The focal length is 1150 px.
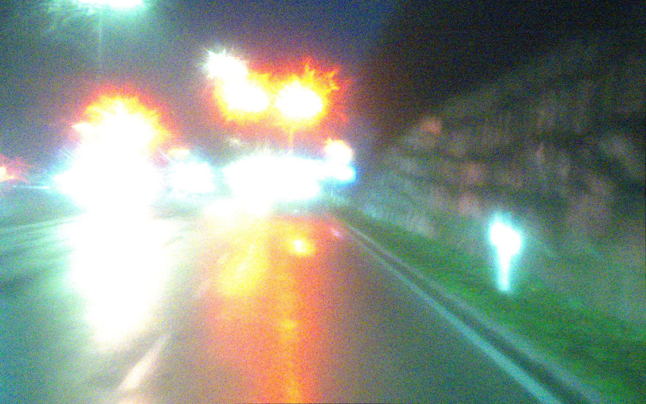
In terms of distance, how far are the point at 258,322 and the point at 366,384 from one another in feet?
13.5

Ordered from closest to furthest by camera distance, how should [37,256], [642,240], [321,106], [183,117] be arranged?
[642,240], [37,256], [321,106], [183,117]

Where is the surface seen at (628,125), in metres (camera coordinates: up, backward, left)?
(0.73, -11.76, -3.14)

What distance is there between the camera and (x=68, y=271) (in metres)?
29.2

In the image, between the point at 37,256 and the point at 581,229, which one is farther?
the point at 37,256

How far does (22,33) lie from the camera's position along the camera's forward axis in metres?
28.7

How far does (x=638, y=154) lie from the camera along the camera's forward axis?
11317mm

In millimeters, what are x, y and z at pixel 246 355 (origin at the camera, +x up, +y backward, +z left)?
(-1401, -10319, 666)

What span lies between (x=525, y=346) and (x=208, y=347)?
292 centimetres

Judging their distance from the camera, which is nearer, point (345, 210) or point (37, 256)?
point (37, 256)

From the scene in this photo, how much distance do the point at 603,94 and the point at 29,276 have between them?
19390 mm

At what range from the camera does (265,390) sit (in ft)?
28.1

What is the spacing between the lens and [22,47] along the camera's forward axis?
2871cm

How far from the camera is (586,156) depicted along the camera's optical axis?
1334cm

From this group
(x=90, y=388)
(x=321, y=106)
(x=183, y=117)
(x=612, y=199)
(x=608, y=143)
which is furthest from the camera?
(x=183, y=117)

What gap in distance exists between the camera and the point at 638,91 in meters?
11.4

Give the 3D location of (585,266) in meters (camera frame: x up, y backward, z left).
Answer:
(-0.79, -13.31, -3.05)

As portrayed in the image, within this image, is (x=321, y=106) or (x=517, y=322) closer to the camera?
(x=517, y=322)

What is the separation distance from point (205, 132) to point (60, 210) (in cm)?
4952

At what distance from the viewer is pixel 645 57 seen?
11.3m

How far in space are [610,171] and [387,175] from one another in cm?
5680

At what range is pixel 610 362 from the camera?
29.9 feet

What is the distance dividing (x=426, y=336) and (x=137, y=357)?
3228 millimetres
